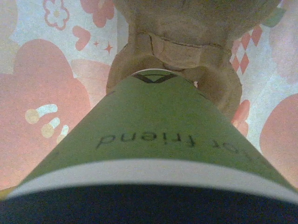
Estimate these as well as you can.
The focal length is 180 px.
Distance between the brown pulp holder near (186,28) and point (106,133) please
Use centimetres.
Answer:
About 12cm.
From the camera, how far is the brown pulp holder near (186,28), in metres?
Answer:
About 0.14m.
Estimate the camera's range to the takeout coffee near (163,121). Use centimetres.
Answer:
About 7cm.
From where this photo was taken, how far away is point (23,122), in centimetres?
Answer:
About 24cm.
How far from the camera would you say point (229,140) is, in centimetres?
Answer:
About 6cm.
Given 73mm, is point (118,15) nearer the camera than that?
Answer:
No.
